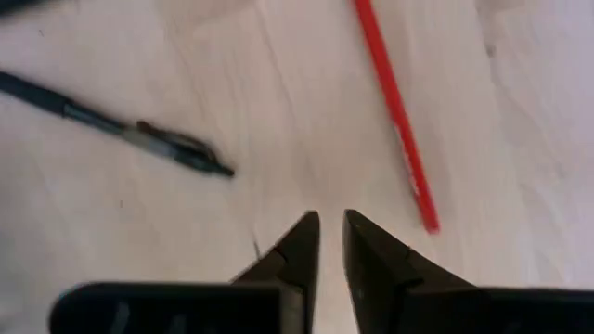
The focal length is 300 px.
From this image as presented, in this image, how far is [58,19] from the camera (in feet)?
0.481

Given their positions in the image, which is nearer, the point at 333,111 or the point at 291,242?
the point at 291,242

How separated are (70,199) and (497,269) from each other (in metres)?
0.232

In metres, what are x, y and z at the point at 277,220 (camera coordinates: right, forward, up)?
(-0.012, 0.158, -0.026)

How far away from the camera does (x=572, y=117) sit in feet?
0.454

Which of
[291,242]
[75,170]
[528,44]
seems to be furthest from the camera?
[75,170]

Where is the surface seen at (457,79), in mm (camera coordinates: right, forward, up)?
(73, 138, 42)

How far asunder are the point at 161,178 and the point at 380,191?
0.114m

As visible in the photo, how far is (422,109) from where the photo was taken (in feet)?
0.466

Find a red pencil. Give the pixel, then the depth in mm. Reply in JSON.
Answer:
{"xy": [394, 110], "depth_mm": 143}

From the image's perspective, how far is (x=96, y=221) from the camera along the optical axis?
0.166 m

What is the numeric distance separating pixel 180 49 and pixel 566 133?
0.617 ft

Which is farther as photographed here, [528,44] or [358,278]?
[528,44]

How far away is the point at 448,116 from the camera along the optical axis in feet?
0.465

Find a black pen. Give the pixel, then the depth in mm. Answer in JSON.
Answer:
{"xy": [122, 130], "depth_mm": 151}

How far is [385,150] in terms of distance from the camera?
0.147m

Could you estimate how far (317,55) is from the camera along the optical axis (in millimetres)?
141

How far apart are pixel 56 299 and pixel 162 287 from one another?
201mm

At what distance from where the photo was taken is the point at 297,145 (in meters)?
0.149
